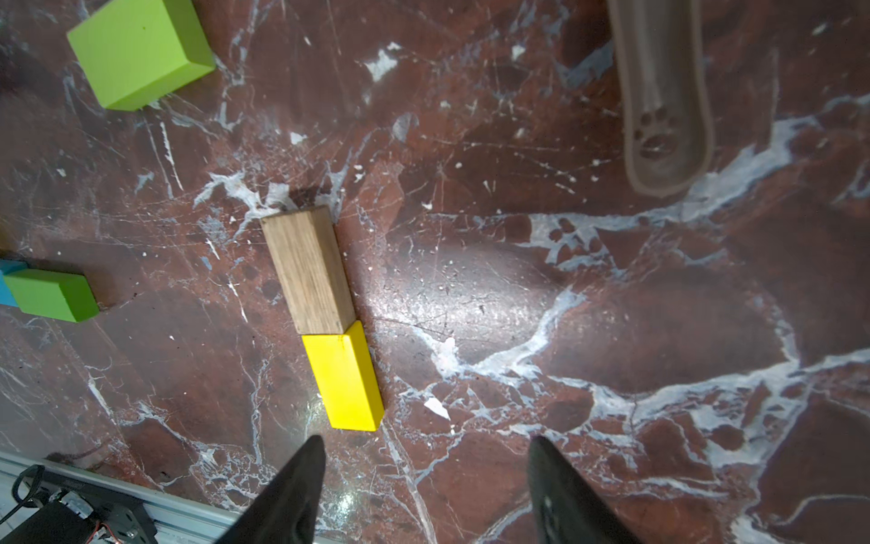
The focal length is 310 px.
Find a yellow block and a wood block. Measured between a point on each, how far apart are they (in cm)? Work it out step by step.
Yellow block: pixel (344, 375), depth ≈ 16.6 cm
Wood block: pixel (308, 272), depth ≈ 14.8 cm
Offset in the image plane ≈ 5.4 cm
Depth offset = 16.6 - 14.8 = 1.8 cm
Straight-line distance = sqrt(offset in the image plane^2 + depth offset^2) = sqrt(5.4^2 + 1.8^2) = 5.7 cm
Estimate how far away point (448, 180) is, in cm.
13.1
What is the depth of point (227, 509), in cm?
28.8
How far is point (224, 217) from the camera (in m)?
0.169
